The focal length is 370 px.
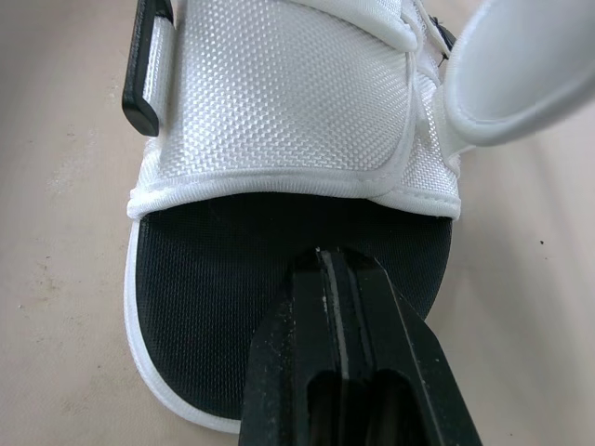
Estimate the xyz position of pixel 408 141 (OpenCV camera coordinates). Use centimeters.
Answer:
(3.2, -2.4, 10.5)

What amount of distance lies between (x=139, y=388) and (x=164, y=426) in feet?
0.037

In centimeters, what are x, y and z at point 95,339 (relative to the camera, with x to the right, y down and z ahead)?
(-5.5, 3.1, 9.8)

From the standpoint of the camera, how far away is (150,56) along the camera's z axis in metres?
0.082

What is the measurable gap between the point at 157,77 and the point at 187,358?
65 millimetres

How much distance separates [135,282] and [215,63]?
0.188 ft

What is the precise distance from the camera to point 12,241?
10.4 centimetres

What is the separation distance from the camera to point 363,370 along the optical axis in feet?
0.185

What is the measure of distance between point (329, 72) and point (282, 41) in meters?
0.014

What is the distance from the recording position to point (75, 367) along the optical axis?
94mm

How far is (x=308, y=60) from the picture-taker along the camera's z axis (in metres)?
0.093

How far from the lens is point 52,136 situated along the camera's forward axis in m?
0.123

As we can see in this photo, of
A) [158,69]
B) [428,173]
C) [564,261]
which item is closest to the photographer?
[158,69]

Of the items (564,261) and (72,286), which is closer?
(72,286)

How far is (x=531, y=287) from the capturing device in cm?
15.5

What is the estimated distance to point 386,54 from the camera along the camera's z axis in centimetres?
11.3

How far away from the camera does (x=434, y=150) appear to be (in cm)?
11.4

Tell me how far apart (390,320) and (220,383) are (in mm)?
45

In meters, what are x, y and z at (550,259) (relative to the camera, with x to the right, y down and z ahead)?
(0.117, 0.016, 0.167)

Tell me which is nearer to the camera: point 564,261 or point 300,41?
point 300,41

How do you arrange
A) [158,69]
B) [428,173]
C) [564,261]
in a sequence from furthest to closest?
[564,261] > [428,173] > [158,69]

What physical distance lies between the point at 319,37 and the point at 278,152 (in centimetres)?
3.7

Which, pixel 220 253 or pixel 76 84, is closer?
pixel 220 253
